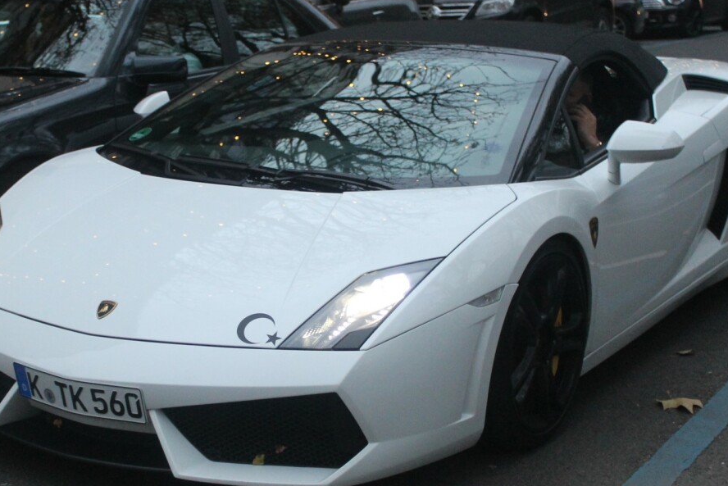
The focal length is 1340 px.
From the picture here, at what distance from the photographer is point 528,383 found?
4.17 metres

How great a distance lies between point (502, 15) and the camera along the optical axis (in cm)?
1745

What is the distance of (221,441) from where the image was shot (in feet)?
12.1

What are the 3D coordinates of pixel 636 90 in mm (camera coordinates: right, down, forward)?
(1123, -628, 5537)

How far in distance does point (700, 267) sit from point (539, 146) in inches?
53.1

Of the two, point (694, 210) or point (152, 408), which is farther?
point (694, 210)

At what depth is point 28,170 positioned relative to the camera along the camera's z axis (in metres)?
6.02

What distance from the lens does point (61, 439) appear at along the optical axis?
3.90m

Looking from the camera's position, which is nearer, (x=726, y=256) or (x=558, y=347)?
(x=558, y=347)

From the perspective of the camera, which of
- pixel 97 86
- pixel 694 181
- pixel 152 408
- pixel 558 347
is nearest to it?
pixel 152 408

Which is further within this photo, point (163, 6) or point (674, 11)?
point (674, 11)

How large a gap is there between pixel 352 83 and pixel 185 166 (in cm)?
72

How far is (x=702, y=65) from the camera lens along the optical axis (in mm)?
6447

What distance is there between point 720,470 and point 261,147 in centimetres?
185

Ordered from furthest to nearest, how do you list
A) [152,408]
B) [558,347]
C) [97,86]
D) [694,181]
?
[97,86] → [694,181] → [558,347] → [152,408]

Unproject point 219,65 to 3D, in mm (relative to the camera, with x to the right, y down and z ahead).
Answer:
(-787, -963, 7283)

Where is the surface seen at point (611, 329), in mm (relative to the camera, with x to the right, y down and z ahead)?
(881, 310, 4791)

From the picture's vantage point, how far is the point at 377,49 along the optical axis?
17.0 feet

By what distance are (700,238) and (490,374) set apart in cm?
198

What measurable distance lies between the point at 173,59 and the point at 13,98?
32.1 inches

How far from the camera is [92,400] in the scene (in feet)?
12.0

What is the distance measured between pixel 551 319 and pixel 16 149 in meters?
2.75

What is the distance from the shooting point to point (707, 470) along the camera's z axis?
13.8ft
